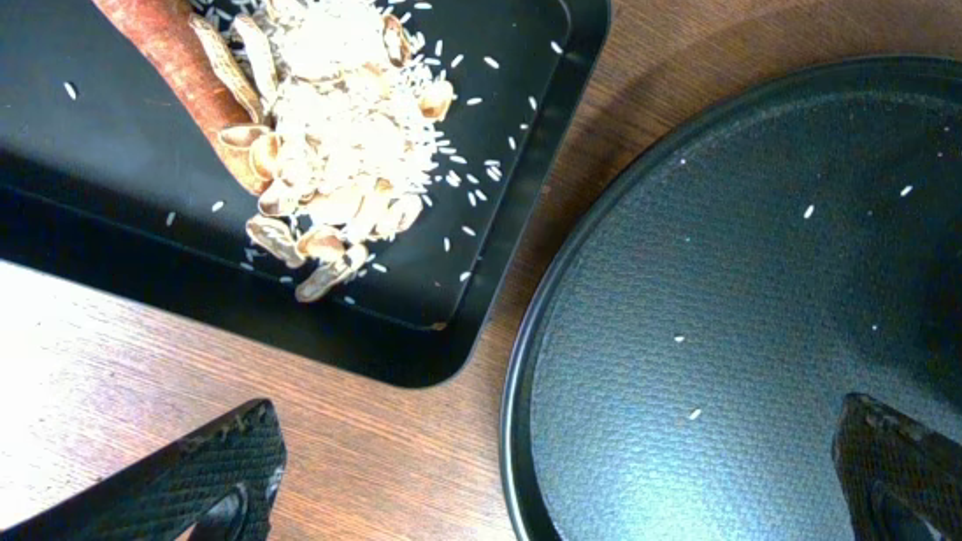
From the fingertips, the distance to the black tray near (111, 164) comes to 25 cm.
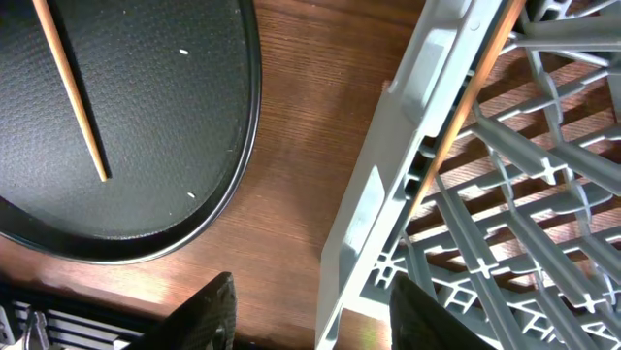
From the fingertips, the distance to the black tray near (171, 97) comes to 20 cm.
